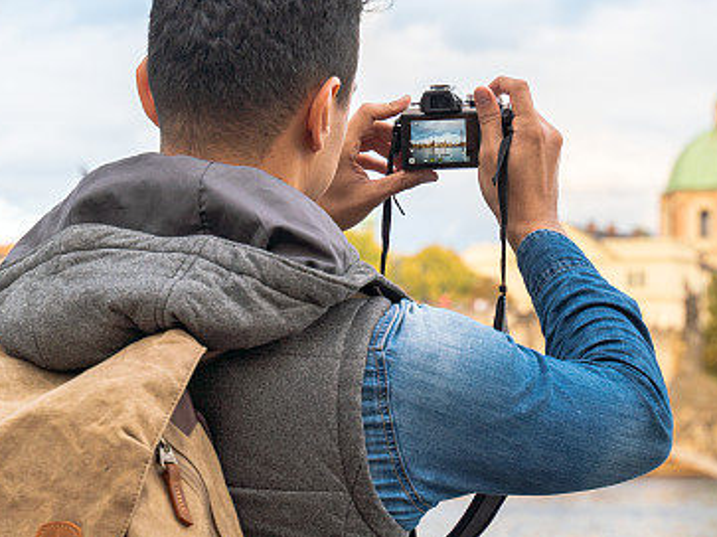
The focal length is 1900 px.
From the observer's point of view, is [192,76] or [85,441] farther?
[192,76]

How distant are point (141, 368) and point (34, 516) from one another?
0.12 m

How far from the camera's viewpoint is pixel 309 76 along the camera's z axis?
152 cm

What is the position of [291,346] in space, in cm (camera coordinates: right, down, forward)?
(-5, 6, 143)

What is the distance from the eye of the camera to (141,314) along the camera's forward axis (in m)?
1.36

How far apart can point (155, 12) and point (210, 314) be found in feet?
1.02

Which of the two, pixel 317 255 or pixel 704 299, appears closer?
pixel 317 255

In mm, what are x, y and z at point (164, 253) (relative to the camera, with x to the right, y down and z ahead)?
(-140, -11, 1394)

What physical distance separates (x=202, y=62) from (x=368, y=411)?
1.04ft

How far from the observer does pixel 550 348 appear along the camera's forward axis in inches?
61.2

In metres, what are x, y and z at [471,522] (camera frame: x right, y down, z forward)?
(0.10, 0.22, 1.64)

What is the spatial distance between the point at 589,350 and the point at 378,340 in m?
0.18

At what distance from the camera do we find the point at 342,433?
142cm

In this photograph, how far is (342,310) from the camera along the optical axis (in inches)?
56.7

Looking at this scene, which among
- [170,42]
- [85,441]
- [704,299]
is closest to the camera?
[85,441]

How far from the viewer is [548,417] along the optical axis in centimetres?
142

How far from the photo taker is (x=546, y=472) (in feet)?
4.72

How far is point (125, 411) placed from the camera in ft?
4.24

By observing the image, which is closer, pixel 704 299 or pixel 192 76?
pixel 192 76

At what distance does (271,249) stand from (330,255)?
0.05m

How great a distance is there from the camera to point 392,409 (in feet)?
4.63

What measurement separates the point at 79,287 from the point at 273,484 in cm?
21

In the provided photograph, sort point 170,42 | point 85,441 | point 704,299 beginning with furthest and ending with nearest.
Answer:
point 704,299 > point 170,42 > point 85,441
